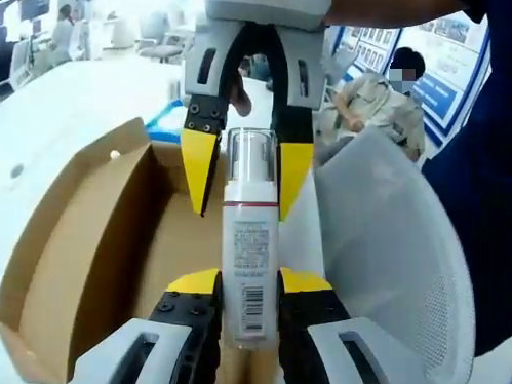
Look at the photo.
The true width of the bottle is 2.6 cm.
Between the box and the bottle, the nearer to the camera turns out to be the bottle.
